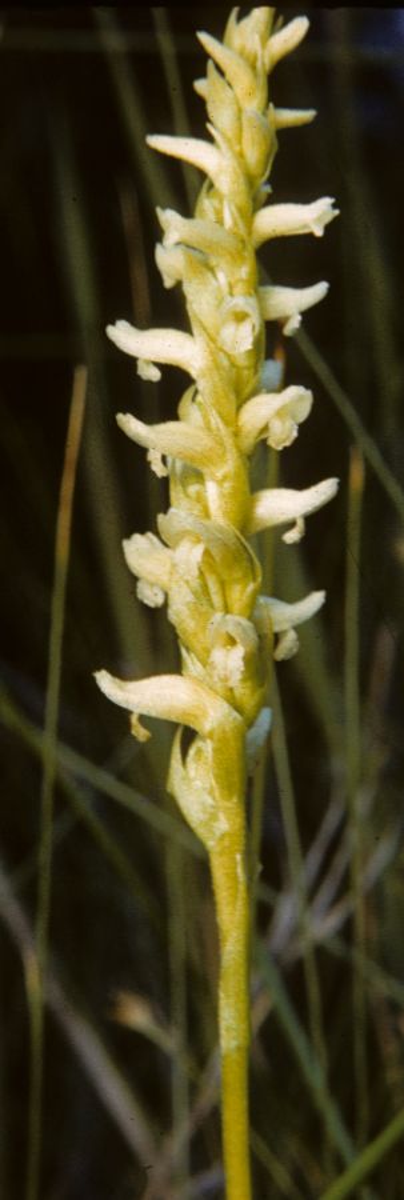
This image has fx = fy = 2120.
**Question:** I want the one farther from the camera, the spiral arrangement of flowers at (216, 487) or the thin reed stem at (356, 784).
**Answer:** The more distant is the thin reed stem.

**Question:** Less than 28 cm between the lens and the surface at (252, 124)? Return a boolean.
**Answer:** true

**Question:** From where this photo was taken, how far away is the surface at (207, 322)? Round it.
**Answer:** 20 cm or so.

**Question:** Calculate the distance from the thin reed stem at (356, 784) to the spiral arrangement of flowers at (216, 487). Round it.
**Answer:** It's about 6 cm.

